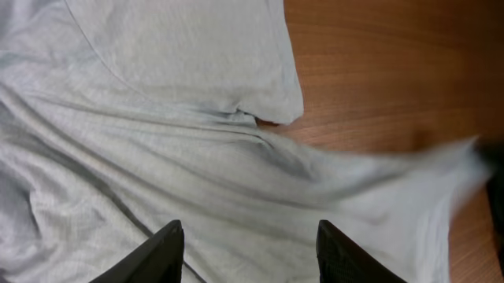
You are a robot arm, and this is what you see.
shift to point the jaws at the cloth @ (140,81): left: 101 mm, up: 20 mm
depth of the cloth: 230 mm
